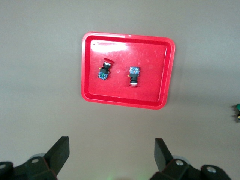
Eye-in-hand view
Input: If I wanted my jaws lined up with the red tray @ [127, 103], how far would I slide sideways?
a. right: 3.5 centimetres
b. left: 3.5 centimetres
Output: a
Input: How far forward until the jaws are level with the red tray @ [127, 103]?
a. 66.1 centimetres
b. 40.9 centimetres
c. 25.3 centimetres
Output: b
